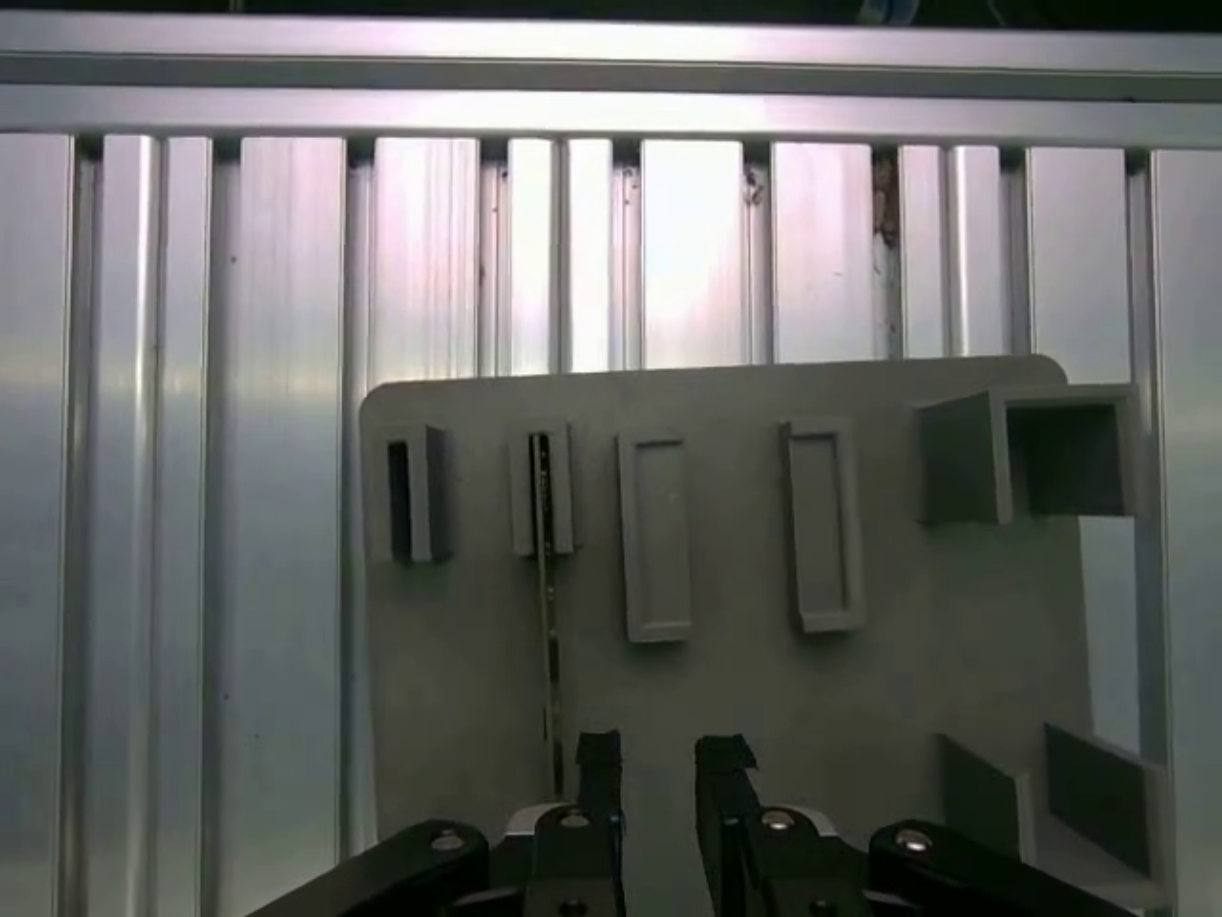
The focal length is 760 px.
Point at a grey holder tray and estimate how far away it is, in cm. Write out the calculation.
Location: (821, 562)
Endpoints: (373, 655), (1083, 630)
Size in pixels = √((1083 − 373)² + (655 − 630)²) = 710 px
Actual size ≈ 20.4 cm
Depth = focal length × actual size / size in pixels = 760 × 20.4 / 710 = 21.8 cm
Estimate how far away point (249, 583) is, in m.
0.22
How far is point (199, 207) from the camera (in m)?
0.22
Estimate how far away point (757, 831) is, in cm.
11.0
